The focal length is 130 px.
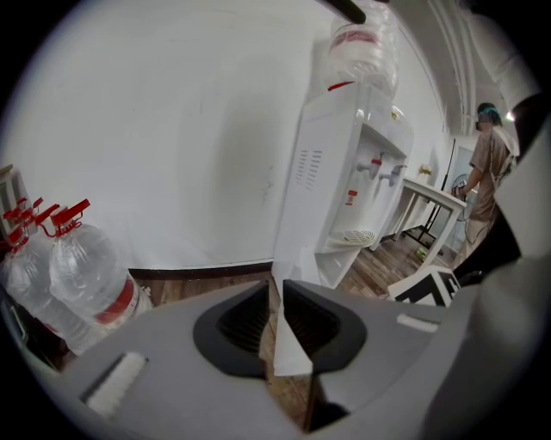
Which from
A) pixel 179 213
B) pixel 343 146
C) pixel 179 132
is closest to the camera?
pixel 343 146

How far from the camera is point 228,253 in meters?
0.583

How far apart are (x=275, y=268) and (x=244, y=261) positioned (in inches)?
6.70

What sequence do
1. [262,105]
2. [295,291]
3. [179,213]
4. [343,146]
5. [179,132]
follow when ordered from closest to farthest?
[295,291], [343,146], [179,132], [262,105], [179,213]

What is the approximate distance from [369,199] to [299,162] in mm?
265

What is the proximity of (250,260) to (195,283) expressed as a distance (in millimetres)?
316

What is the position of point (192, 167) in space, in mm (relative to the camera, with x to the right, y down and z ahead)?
(-282, -174, 372)

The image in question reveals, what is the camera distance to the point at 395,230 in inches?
53.40

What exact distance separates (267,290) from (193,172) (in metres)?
0.449

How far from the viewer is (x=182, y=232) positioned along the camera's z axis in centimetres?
45.7

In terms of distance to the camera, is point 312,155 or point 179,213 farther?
point 179,213

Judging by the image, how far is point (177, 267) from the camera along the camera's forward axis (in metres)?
0.514

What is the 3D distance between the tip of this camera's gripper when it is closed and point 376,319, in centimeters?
8.0

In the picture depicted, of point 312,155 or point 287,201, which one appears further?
point 287,201

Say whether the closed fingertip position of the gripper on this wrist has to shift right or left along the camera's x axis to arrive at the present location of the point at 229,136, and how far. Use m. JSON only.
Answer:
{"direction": "left", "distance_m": 0.163}

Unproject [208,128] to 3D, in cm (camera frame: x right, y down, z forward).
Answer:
(-21.6, -28.8, 33.4)

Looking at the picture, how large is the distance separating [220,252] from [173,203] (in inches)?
11.55

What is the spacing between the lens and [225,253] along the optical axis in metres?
0.574

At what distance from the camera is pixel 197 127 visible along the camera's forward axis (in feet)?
1.047

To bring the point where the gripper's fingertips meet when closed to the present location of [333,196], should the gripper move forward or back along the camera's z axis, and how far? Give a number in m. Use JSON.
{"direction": "forward", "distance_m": 0.166}

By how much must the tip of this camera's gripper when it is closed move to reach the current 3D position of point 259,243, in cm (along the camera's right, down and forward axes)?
(-9.3, 6.6, 50.9)

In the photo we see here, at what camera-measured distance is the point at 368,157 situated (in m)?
0.278

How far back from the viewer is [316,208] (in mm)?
337

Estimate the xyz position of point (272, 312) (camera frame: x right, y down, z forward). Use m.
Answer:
(-0.021, 0.420, 0.509)

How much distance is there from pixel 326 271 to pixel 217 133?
0.762 m

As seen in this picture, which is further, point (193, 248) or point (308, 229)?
point (193, 248)

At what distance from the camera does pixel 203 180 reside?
40.7 cm
